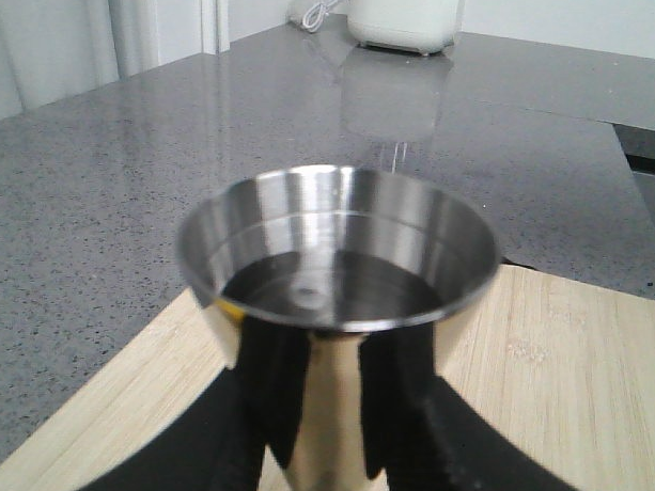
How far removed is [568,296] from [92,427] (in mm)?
271

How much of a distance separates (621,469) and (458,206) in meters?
0.197

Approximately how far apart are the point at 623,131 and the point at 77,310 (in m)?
0.707

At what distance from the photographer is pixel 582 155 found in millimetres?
596

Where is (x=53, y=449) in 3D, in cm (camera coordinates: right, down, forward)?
(-10.6, 7.9, 21.1)

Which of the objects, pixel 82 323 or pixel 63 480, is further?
pixel 82 323

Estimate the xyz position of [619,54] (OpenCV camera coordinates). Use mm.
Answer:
(637, -417, 1143)

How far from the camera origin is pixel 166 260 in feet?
1.164

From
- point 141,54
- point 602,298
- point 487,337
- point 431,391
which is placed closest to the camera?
point 431,391

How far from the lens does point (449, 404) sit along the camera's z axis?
8.2cm

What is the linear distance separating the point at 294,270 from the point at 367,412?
0.030 meters

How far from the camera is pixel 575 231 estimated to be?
1.446 feet

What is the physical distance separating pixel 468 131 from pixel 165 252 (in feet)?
1.367

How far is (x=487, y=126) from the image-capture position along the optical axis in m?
0.656

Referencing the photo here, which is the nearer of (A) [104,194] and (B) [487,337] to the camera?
(B) [487,337]

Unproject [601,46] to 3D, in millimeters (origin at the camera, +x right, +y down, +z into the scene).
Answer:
(602, -439, 1151)

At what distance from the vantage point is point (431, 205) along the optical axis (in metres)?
0.091

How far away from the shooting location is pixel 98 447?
0.702 ft

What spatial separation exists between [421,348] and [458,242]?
3.0 centimetres

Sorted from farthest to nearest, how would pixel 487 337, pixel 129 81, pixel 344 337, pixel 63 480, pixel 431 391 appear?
pixel 129 81 > pixel 487 337 > pixel 63 480 > pixel 431 391 > pixel 344 337

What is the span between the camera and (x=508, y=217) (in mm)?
451

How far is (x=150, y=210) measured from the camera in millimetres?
408

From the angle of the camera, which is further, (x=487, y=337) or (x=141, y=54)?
(x=141, y=54)
